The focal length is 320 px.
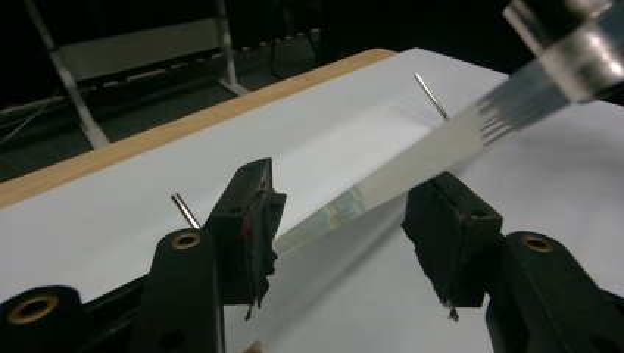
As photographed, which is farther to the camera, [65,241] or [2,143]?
[2,143]

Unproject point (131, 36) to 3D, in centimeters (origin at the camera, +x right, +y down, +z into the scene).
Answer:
(-82.7, -64.7, 145.5)

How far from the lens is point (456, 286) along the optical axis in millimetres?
78

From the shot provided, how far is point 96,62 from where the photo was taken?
1416 mm

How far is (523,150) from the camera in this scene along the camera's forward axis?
35.4 centimetres

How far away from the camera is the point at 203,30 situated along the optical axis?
1.64 m

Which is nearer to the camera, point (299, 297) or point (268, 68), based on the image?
point (299, 297)

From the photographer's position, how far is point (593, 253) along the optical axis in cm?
24.7

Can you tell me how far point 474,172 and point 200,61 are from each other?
2249mm

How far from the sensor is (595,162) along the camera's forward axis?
1.107 ft

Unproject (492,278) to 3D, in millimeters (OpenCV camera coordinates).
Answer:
(42, 24, 74)

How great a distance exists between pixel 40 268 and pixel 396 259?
261 millimetres

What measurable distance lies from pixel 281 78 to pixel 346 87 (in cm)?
164.3

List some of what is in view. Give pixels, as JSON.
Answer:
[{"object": "panel", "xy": [412, 165]}]

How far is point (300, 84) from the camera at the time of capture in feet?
1.72

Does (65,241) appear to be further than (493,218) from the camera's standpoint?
Yes

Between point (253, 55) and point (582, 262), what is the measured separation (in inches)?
95.34

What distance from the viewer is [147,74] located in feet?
6.48
